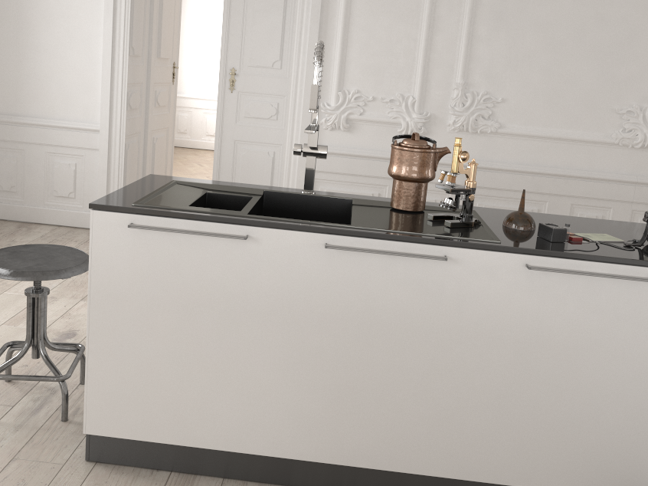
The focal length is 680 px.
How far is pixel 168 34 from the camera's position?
5.67 meters

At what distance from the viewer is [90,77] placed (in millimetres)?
4912

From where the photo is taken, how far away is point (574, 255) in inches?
81.3

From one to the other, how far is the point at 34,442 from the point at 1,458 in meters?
0.12

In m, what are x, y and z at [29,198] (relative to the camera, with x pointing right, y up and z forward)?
(-2.26, 0.34, 5.15)

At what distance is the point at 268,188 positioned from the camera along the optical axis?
104 inches

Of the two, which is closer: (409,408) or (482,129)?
(409,408)

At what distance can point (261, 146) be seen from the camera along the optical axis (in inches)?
218

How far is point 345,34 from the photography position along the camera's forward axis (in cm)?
473

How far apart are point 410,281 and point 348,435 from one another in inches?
21.7

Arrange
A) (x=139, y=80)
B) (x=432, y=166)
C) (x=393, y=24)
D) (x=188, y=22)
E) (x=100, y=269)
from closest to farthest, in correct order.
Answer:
(x=100, y=269)
(x=432, y=166)
(x=393, y=24)
(x=139, y=80)
(x=188, y=22)

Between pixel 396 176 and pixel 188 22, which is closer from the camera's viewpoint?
pixel 396 176

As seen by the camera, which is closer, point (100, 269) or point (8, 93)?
point (100, 269)

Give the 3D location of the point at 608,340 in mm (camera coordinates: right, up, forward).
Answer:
(872, -297, 2125)

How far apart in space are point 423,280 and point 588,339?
54 centimetres

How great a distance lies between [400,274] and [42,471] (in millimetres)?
1327

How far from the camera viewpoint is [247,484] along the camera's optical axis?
90.6 inches

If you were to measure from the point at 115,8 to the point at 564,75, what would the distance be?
10.7 ft

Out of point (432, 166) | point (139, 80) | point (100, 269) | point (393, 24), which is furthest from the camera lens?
point (139, 80)

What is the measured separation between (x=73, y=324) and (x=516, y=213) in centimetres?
225

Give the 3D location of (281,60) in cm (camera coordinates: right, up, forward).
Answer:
(-34, 147, 537)

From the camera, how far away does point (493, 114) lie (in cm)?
483

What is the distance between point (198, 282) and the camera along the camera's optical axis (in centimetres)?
215
